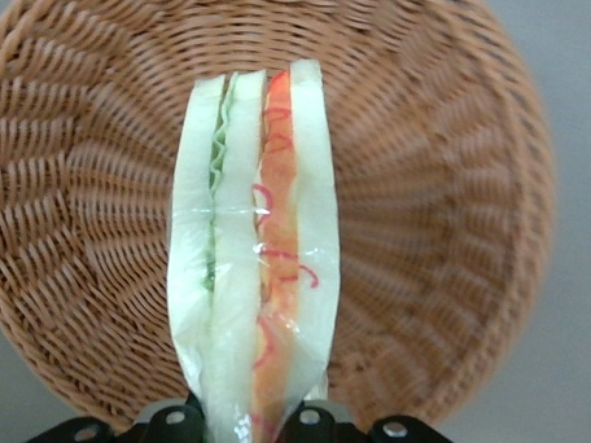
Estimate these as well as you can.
Who is nearer to the camera, the sandwich @ x=254, y=262 or the basket @ x=69, y=157?
The sandwich.
Who is nearer to the camera, the spot at x=60, y=308 or the spot at x=43, y=387?
The spot at x=60, y=308.
Who is nearer to the camera, the spot at x=249, y=389 or the spot at x=57, y=266?
The spot at x=249, y=389.
Who is nearer to the camera, the spot at x=462, y=39 or the spot at x=36, y=343?
The spot at x=462, y=39.
Tell me the distance between the camera and the spot at x=574, y=369.
Approximately 312 mm.
